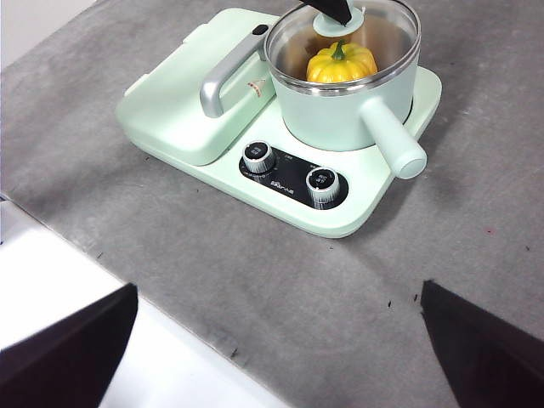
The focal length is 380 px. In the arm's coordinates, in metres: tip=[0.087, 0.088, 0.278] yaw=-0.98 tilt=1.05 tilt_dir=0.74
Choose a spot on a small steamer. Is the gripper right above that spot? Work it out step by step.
Small steamer: pixel (340, 119)
Going straight down, the gripper lands: below the image
Offset right in the image ≈ 0.026 m
Offset up in the image ≈ 0.250 m
Image right, in the arm's axes = (cos(yaw), sin(yaw)) = (cos(-0.98), sin(-0.98)) = (0.557, -0.830)
Image up, in the arm's axes = (-sin(yaw), cos(yaw)) = (0.830, 0.557)
Move = offset right · image right + offset up · image up = 0.026 · (0.557, -0.830) + 0.250 · (0.830, 0.557) = (0.222, 0.118) m
Target = tip + move = (0.087, 0.088) + (0.222, 0.118) = (0.309, 0.206) m
Length of the move = √(0.222² + 0.118²) = 0.251 m
Lined up (within 0.02 m)? 0.251 ≥ 0.02, so no
